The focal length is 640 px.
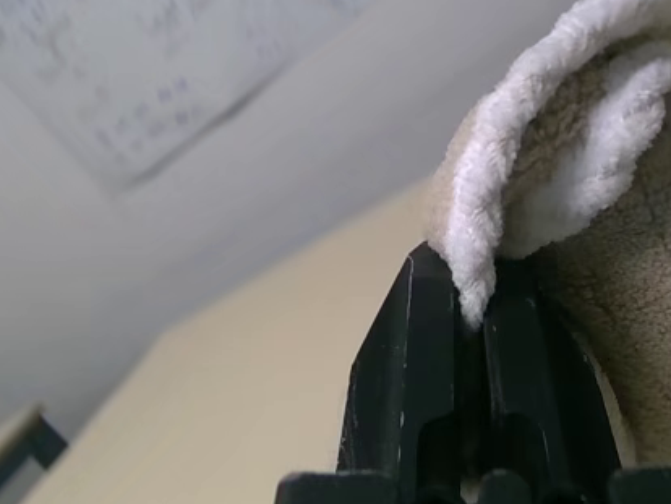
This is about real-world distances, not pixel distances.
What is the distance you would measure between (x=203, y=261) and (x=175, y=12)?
0.48m

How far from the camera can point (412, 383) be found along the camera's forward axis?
0.276 feet

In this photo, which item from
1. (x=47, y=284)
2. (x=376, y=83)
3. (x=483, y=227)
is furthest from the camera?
(x=47, y=284)

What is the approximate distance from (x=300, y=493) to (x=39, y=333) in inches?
62.63

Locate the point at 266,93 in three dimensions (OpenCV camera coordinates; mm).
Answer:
(-116, -271, 1091)

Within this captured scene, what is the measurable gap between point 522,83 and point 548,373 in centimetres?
4.7

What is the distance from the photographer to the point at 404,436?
0.08m

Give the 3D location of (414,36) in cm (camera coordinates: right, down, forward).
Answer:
(12.4, -34.0, 98.2)

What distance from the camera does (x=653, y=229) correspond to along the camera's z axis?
0.12 metres

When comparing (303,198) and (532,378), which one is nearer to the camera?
(532,378)

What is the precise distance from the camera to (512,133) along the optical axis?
0.10m

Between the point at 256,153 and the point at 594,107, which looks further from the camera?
the point at 256,153

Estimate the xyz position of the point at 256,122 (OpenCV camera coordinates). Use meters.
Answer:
(-0.136, -0.227, 1.122)

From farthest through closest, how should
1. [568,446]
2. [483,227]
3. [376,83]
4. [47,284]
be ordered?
[47,284] > [376,83] > [483,227] > [568,446]

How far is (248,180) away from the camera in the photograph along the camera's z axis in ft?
3.89

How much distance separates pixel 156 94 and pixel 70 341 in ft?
2.15

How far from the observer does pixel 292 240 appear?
1.23 m

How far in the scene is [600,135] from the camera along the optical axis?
0.11 m

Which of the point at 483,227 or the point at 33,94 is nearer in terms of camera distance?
the point at 483,227

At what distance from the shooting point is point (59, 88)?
1180 millimetres

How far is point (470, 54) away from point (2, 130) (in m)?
0.89

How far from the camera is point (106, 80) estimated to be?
1151mm
